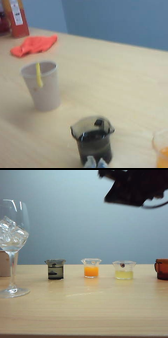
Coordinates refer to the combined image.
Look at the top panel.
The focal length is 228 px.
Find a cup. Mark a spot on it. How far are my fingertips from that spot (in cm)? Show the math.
Where the fingertips would meet: at (96, 166), depth ≈ 9.6 cm
Cup: at (93, 140), depth ≈ 32.6 cm
Ahead = object depth − fingertip depth = 32.6 − 9.6 = 23.0 cm
Right of the fingertips ≈ -2.6 cm
Down from the fingertips ≈ 5.2 cm
Distance = √(ahead² + right² + down²) = √(23.0² + (-2.6)² + 5.2²) = 23.7 cm
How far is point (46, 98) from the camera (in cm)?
47.6
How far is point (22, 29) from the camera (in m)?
0.988
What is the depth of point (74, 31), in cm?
265.3
